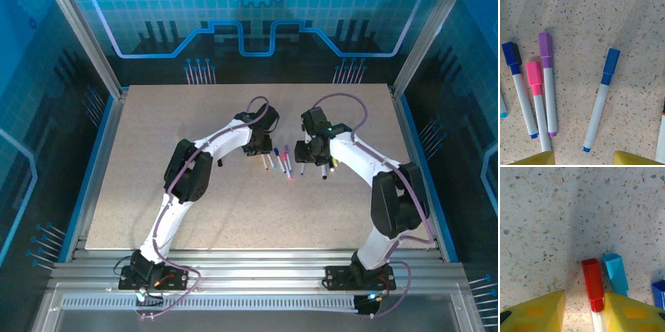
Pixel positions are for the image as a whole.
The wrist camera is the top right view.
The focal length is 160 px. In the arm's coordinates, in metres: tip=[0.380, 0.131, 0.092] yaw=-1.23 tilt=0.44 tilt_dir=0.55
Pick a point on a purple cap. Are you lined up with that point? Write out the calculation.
Purple cap: at (545, 49)
Where the gripper would land: (590, 130)
Offset right in the picture ≈ -0.043 m
Offset up in the picture ≈ 0.083 m
Picture right, in the arm's axes = (cos(yaw), sin(yaw)) = (cos(-1.23), sin(-1.23)) = (0.334, -0.942)
Picture up, in the arm's axes = (-sin(yaw), cos(yaw)) = (0.942, 0.334)
Move = offset right · picture right + offset up · picture up = -0.043 · (0.334, -0.942) + 0.083 · (0.942, 0.334) = (0.064, 0.068) m
New position = tip + move = (0.380, 0.131) + (0.064, 0.068) = (0.444, 0.199) m
Distance to move = √(0.064² + 0.068²) = 0.093 m
Lined up (within 0.02 m)? 0.093 ≥ 0.02, so no
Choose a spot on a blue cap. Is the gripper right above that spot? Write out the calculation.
Blue cap: at (610, 65)
Where the gripper would land: (590, 130)
Offset right in the picture ≈ 0.021 m
Offset up in the picture ≈ 0.066 m
Picture right, in the arm's axes = (cos(yaw), sin(yaw)) = (cos(-1.23), sin(-1.23)) = (0.334, -0.942)
Picture up, in the arm's axes = (-sin(yaw), cos(yaw)) = (0.942, 0.334)
Move = offset right · picture right + offset up · picture up = 0.021 · (0.334, -0.942) + 0.066 · (0.942, 0.334) = (0.069, 0.002) m
New position = tip + move = (0.380, 0.131) + (0.069, 0.002) = (0.449, 0.133) m
Distance to move = √(0.069² + 0.002²) = 0.069 m
Lined up (within 0.02 m)? 0.069 ≥ 0.02, so no
